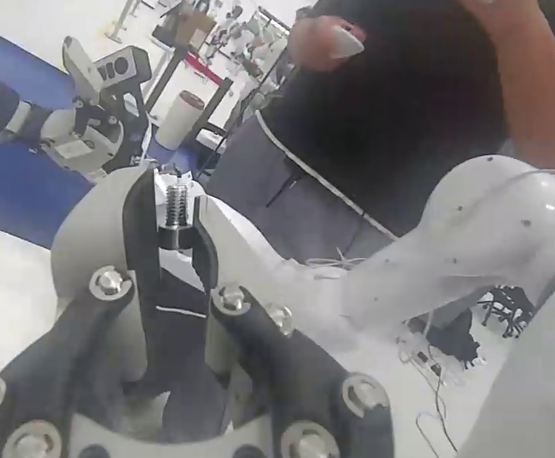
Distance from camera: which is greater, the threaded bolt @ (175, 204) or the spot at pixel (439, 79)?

the spot at pixel (439, 79)

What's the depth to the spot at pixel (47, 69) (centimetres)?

82.8 centimetres

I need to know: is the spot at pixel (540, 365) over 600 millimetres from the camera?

no

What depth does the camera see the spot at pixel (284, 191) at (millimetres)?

785 millimetres

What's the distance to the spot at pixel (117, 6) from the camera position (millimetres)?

5107 millimetres

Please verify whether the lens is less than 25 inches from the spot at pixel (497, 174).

yes

